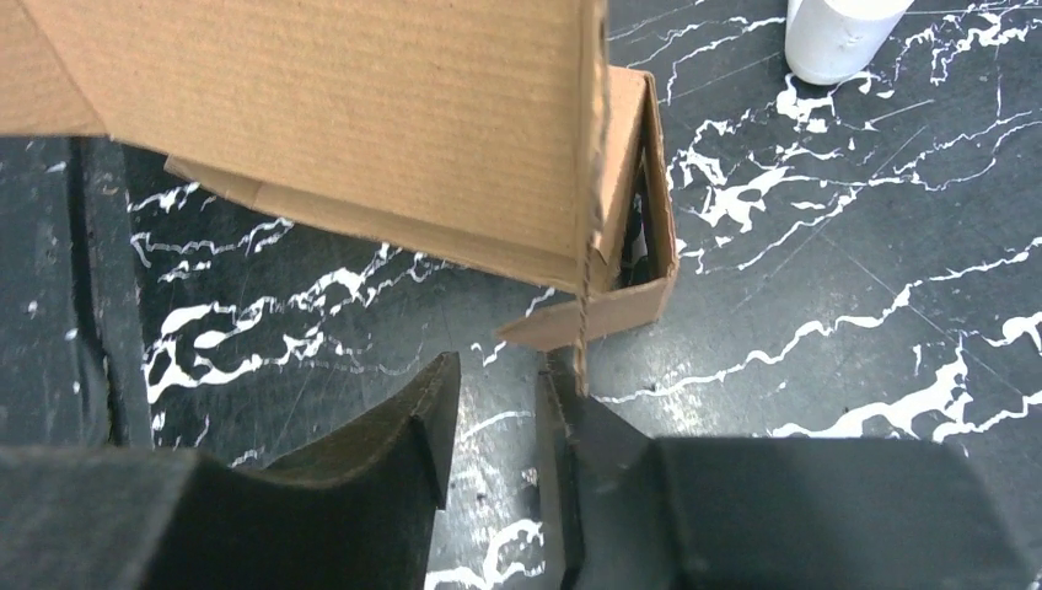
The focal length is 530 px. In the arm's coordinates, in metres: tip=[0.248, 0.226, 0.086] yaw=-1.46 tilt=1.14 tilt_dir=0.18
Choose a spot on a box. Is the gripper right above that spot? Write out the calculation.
Box: pixel (392, 122)
Going straight down, the gripper lands at: (527, 388)
Error right in the image ≈ -0.016 m
Error up in the image ≈ 0.049 m
Image right, in the arm's axes = (cos(yaw), sin(yaw)) = (cos(-1.46), sin(-1.46)) = (0.111, -0.994)
Image up, in the arm's axes = (-sin(yaw), cos(yaw)) = (0.994, 0.111)
Move = error right · image right + error up · image up = -0.016 · (0.111, -0.994) + 0.049 · (0.994, 0.111) = (0.047, 0.021) m
Target = tip + move = (0.248, 0.226) + (0.047, 0.021) = (0.295, 0.247) m
Distance to move = √(0.047² + 0.021²) = 0.051 m
Lined up (within 0.02 m)? 0.051 ≥ 0.02, so no
